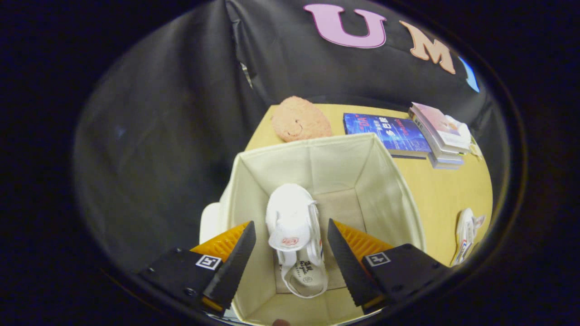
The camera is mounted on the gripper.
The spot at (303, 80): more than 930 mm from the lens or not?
no
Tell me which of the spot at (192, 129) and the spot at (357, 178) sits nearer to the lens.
spot at (357, 178)
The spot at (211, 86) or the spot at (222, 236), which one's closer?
spot at (222, 236)
